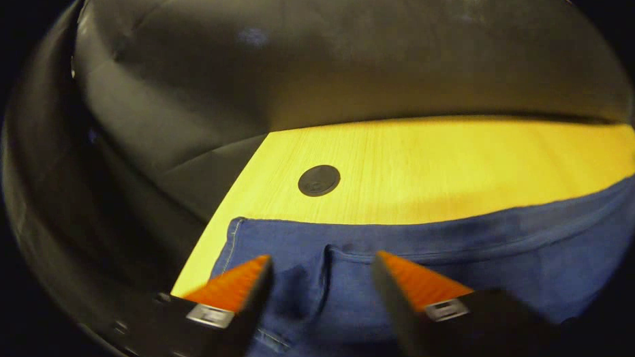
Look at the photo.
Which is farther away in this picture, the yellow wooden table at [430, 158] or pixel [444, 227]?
The yellow wooden table at [430, 158], I'd say.
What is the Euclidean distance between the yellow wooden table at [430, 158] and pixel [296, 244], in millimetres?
195 mm
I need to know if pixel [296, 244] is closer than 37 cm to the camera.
yes
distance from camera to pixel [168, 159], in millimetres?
About 434 mm.
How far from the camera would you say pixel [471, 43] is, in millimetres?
Estimated at 157 mm.
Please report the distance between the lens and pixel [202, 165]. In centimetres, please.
Roughly 45.0 cm.
